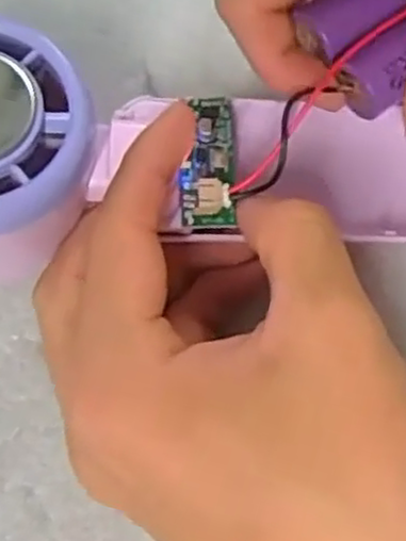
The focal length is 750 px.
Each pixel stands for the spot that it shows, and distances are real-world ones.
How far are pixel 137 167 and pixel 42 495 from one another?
0.10 m

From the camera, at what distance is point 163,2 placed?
0.24 metres

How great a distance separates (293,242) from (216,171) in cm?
3.9

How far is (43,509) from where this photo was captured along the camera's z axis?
0.22 metres

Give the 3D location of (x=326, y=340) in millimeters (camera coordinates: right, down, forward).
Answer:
(26, 15, 159)

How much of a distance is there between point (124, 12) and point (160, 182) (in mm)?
89

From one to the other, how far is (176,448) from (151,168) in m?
0.07

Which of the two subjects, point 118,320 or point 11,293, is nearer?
point 118,320

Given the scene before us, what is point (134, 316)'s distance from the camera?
6.42 inches

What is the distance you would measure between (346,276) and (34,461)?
10.7 centimetres

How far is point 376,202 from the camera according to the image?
220 mm

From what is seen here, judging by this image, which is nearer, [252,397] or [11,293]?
[252,397]

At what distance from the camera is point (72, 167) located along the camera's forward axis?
0.18m

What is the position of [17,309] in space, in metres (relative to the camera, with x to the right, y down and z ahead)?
(-0.054, 0.011, 0.227)

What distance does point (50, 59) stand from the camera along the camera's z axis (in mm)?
183

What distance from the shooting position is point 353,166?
0.22 m

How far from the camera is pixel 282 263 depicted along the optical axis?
17.2cm

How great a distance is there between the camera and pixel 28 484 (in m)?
0.22

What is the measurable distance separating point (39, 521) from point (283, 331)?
0.333 feet

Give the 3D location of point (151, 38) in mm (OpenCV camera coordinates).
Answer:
(-17, -75, 238)
